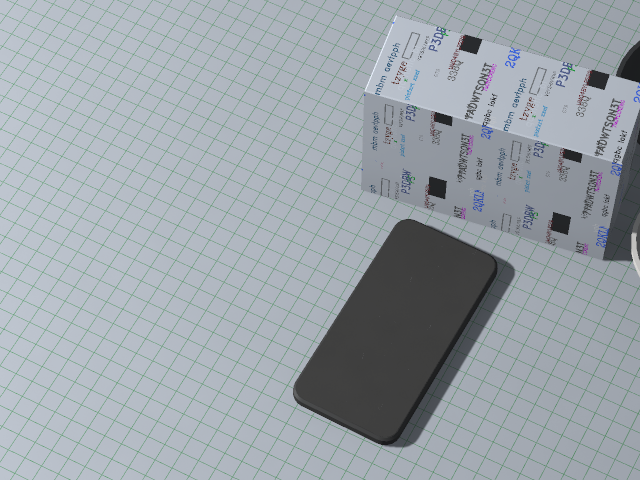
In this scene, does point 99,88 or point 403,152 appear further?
point 99,88

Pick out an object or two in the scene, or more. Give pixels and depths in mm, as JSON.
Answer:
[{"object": "phone", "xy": [395, 331], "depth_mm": 1364}]

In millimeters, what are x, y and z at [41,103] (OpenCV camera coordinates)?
(-182, -89, 1463)

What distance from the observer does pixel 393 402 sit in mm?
1338

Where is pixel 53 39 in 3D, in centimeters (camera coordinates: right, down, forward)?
(-17.7, -13.3, 149.1)

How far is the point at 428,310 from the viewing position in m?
1.372

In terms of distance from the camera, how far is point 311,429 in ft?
4.388

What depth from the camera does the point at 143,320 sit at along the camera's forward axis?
1377 millimetres

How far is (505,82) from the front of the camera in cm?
134.0

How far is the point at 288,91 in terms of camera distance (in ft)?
4.820

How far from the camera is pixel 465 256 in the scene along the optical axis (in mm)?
1392

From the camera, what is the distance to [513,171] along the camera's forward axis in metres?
1.353

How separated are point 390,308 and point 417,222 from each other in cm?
6.5

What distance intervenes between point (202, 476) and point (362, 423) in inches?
3.92

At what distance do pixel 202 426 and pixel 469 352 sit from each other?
0.169 metres

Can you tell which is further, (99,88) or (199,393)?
(99,88)

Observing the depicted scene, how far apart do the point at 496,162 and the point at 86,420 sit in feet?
0.953
